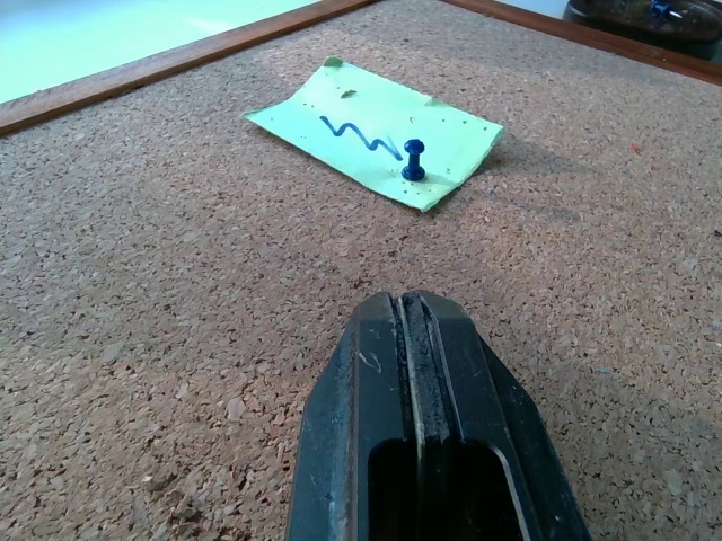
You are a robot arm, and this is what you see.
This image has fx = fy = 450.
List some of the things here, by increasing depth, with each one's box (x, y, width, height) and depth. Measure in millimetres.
blue push pin: [402, 139, 23, 42], 147 mm
green sticky note: [245, 57, 258, 154], 171 mm

